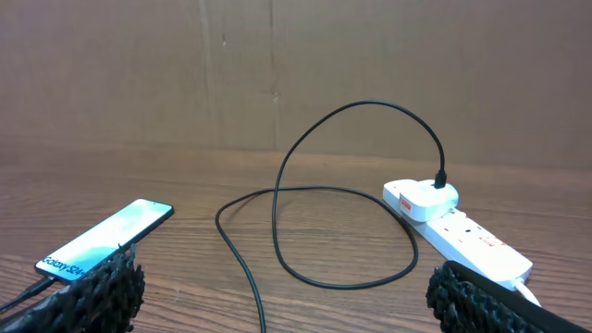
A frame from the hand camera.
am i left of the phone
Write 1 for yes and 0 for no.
0

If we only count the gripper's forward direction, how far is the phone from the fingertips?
24.4 centimetres

